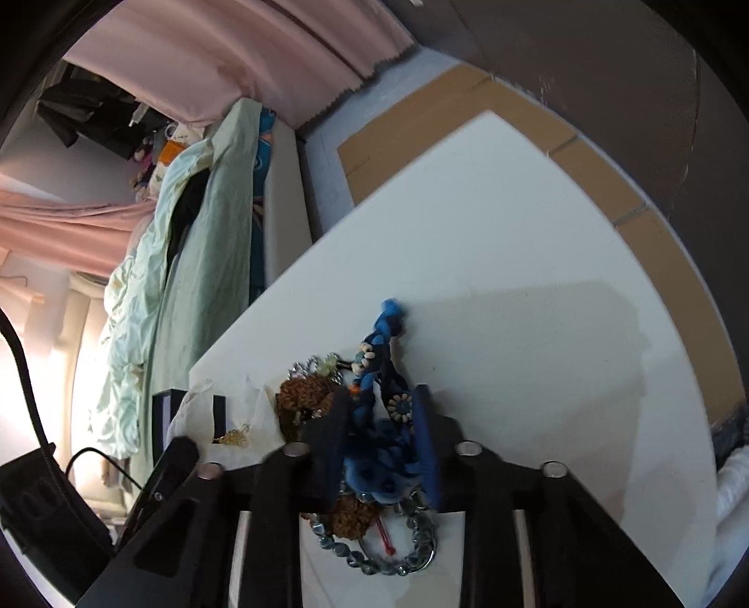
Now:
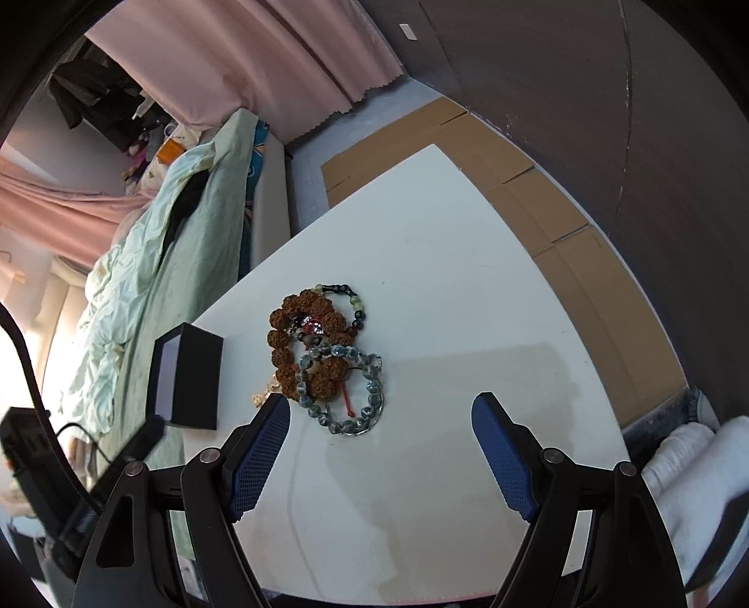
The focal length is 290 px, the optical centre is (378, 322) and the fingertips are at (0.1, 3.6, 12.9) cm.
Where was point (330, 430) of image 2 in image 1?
[364, 571]
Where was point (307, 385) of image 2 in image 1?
[326, 527]
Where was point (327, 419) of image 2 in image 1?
[358, 559]
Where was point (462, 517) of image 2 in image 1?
out of view
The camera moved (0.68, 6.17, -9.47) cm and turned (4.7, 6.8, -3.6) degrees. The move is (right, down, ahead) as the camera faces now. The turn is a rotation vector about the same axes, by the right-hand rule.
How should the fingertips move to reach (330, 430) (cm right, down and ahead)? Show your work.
In image 1: (364, 571)
Lens distortion: too large to triangulate
Depth by eye ~ 19.1 cm
Right of the camera ~ -3.4 cm
Down from the camera ~ 7.6 cm
From the fingertips = (right, down, depth) - fingertips = (-3.4, 7.6, 19.1) - (0.1, 3.6, 12.9) = (-3.5, 4.0, 6.2) cm
Between the fingers? no
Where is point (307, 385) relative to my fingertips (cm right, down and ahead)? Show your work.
In image 1: (326, 527)
Lens distortion: too large to triangulate
Depth by eye ~ 19.9 cm
Right of the camera ~ -5.1 cm
Down from the camera ~ 4.5 cm
From the fingertips = (right, down, depth) - fingertips = (-5.1, 4.5, 19.9) - (0.1, 3.6, 12.9) = (-5.2, 0.9, 7.0) cm
Between the fingers? no
